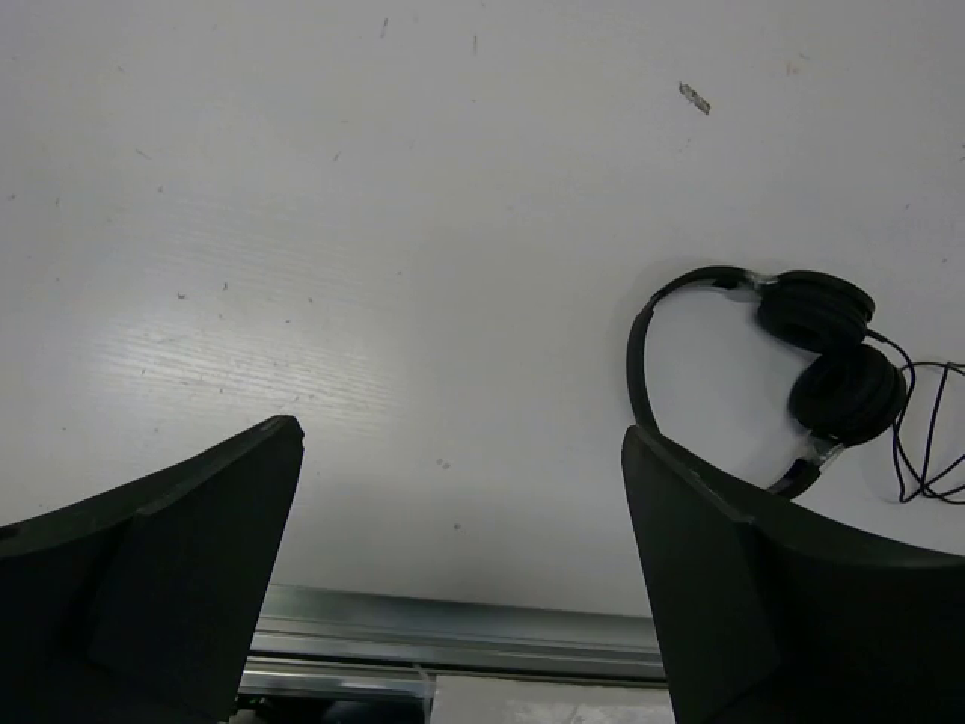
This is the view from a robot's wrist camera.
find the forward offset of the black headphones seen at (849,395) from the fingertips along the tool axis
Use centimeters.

About 15.2 centimeters, forward only.

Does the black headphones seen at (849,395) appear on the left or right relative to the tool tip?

The black headphones seen at (849,395)? right.

